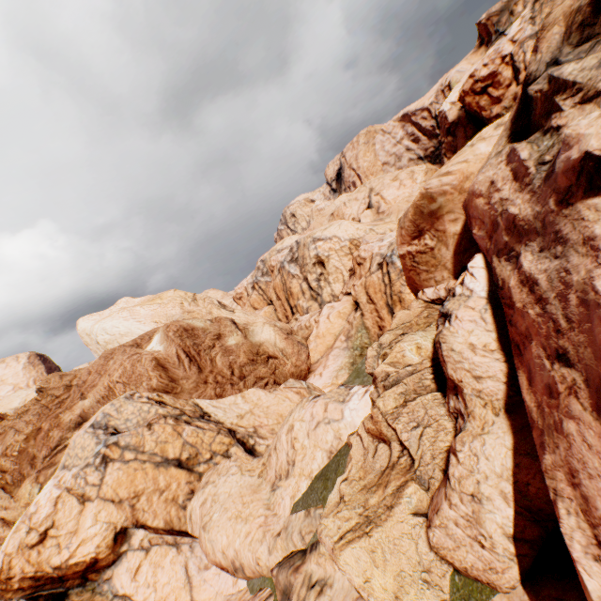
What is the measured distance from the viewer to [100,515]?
1341 centimetres

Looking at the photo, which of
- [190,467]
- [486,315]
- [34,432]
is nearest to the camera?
[486,315]

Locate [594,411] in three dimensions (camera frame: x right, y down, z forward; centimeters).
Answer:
(297, 112, 304)

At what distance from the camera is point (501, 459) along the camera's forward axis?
464 cm

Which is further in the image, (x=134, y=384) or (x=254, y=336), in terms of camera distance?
(x=254, y=336)

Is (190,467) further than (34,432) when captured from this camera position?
No

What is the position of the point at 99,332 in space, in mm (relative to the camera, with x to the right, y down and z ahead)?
(-21974, 3534, 32781)

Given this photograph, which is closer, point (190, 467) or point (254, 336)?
point (190, 467)

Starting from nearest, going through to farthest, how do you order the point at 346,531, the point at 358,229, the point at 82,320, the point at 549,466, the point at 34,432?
the point at 549,466
the point at 346,531
the point at 34,432
the point at 82,320
the point at 358,229

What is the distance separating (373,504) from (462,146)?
6942 centimetres

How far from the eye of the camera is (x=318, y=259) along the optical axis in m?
46.3

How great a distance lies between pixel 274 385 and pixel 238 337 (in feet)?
17.6

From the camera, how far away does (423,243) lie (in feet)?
27.2

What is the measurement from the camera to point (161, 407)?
18.6 metres

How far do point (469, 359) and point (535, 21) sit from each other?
206ft

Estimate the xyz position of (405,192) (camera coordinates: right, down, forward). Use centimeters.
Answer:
(1909, -1977, 5478)

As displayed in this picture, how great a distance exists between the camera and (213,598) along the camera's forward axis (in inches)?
446

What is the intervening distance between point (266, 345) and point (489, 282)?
82.3 ft

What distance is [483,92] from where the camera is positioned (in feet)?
165

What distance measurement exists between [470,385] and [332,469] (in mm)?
7210

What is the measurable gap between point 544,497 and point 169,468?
55.3 ft

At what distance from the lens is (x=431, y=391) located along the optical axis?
6.82 metres

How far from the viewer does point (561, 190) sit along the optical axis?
3818 millimetres
